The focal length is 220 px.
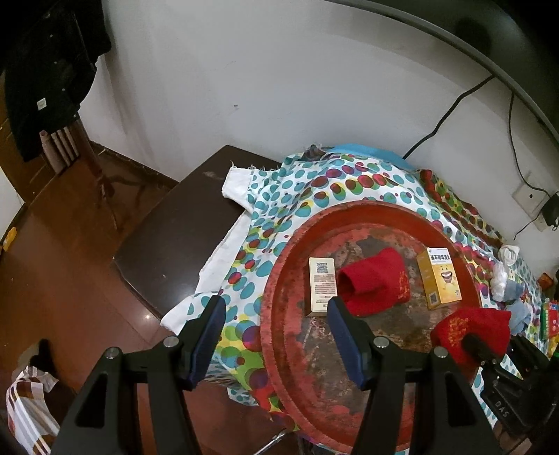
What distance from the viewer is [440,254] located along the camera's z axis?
0.247m

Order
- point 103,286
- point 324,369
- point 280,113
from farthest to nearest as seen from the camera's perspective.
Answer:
point 103,286
point 280,113
point 324,369

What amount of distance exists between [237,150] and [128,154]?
1041mm

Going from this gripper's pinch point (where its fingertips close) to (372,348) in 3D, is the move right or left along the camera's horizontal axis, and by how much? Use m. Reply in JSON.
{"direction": "right", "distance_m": 0.039}

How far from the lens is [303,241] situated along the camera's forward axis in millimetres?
246

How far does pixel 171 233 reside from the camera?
443 millimetres

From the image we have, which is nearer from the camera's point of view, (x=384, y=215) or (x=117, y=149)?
(x=384, y=215)

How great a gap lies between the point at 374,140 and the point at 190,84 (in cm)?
56.0

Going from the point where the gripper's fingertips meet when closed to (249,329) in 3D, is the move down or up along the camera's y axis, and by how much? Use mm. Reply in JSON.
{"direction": "down", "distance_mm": 59}

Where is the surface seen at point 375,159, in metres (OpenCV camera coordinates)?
(0.188, -0.155, 0.354)

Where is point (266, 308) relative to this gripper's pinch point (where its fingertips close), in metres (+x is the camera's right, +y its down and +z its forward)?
(-0.008, 0.027, 0.063)

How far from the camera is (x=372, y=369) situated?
63 mm

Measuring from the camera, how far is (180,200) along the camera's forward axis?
495mm

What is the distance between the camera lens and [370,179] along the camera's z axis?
0.325m

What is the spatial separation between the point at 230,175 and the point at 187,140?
1.172ft

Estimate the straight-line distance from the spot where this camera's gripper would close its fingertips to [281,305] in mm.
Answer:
108

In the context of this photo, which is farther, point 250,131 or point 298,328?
point 250,131

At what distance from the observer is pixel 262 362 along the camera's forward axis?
0.645 feet

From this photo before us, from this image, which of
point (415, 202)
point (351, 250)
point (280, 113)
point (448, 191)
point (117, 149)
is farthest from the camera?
point (117, 149)

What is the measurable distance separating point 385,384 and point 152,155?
1.243 meters

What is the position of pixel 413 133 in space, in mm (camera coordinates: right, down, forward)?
(279, -219, 330)

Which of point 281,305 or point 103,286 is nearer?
point 281,305

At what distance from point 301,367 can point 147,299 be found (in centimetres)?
32.7

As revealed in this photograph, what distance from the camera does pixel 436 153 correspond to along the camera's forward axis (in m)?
0.326

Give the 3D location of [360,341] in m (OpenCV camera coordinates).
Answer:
(0.035, 0.040, 0.076)

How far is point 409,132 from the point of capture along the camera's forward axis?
332 mm

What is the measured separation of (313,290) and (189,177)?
481 mm
